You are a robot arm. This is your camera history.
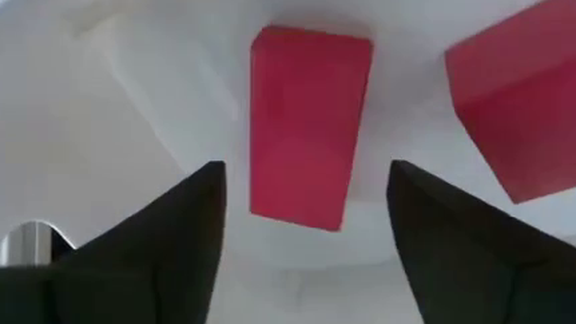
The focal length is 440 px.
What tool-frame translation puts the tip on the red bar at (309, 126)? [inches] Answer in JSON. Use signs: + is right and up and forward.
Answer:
{"right_in": 0.0, "up_in": 0.4, "forward_in": 0.4}
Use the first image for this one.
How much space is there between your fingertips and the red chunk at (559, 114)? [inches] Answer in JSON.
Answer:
{"value_in": 2.2}
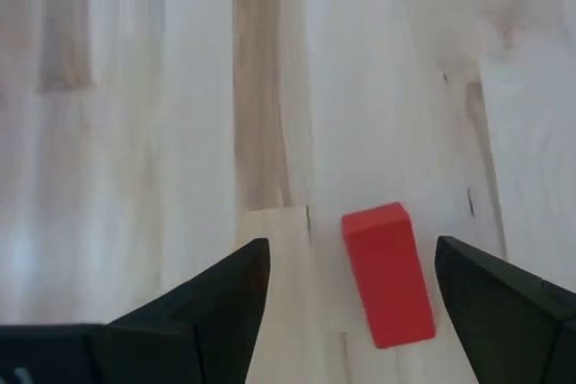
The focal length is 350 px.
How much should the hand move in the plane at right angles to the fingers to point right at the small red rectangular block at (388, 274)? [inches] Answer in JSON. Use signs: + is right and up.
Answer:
{"right_in": 0.7, "up_in": -1.0}
